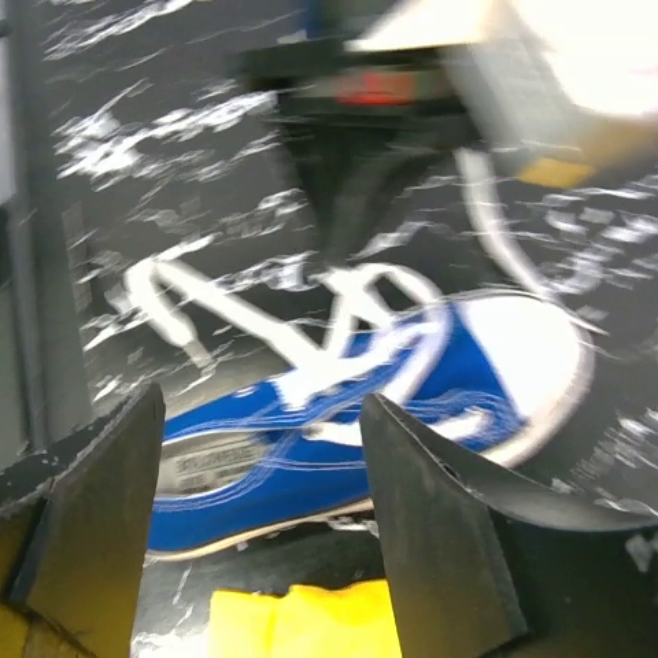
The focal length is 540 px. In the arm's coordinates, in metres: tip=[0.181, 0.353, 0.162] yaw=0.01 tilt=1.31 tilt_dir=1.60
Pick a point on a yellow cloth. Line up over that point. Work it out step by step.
Yellow cloth: at (317, 623)
Going straight down, the gripper lands at: (274, 468)
Offset right in the picture ≈ 0.016 m
Offset up in the picture ≈ -0.060 m
Picture right, in the arm's axes = (cos(yaw), sin(yaw)) = (cos(0.01), sin(0.01)) = (1.000, 0.010)
Picture up, in the arm's axes = (-sin(yaw), cos(yaw)) = (-0.010, 1.000)
Move = offset right × picture right + offset up × picture up = 0.016 × (1.000, 0.010) + (-0.060) × (-0.010, 1.000) = (0.017, -0.060) m
Target = tip + move = (0.181, 0.353) + (0.017, -0.060) = (0.198, 0.293) m
Length of the move = √(0.017² + (-0.060)²) = 0.062 m
Lined up already (within 0.02 m)? 0.062 ≥ 0.02, so no
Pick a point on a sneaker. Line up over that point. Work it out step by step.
Sneaker: at (491, 366)
Going straight down, the gripper lands at: (274, 468)
Offset right in the picture ≈ 0.104 m
Offset up in the picture ≈ 0.049 m
Picture right, in the arm's axes = (cos(yaw), sin(yaw)) = (cos(0.01), sin(0.01)) = (1.000, 0.010)
Picture up, in the arm's axes = (-sin(yaw), cos(yaw)) = (-0.010, 1.000)
Move = offset right × picture right + offset up × picture up = 0.104 × (1.000, 0.010) + 0.049 × (-0.010, 1.000) = (0.104, 0.050) m
Target = tip + move = (0.181, 0.353) + (0.104, 0.050) = (0.285, 0.403) m
Length of the move = √(0.104² + 0.050²) = 0.115 m
Lined up already (within 0.02 m)? 0.115 ≥ 0.02, so no
